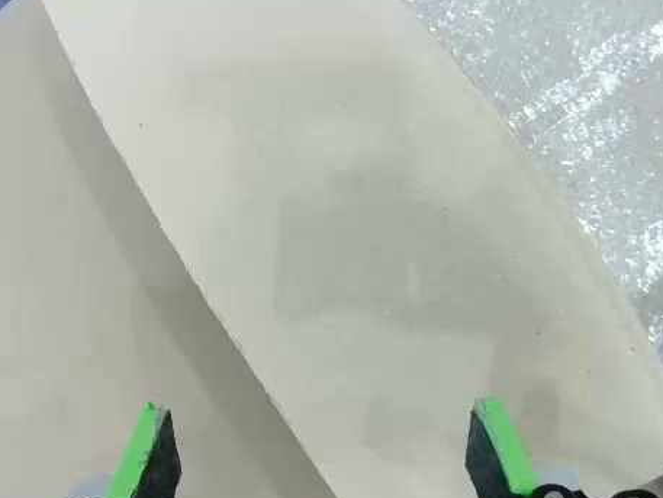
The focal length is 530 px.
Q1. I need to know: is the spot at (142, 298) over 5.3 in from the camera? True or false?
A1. True.

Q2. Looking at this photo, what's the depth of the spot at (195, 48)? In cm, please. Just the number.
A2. 19.3

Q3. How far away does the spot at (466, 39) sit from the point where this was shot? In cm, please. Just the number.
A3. 24.9

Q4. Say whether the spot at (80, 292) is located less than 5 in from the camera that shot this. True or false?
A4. False.

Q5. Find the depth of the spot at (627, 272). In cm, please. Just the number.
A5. 22.5

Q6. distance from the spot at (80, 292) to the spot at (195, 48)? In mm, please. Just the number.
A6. 148

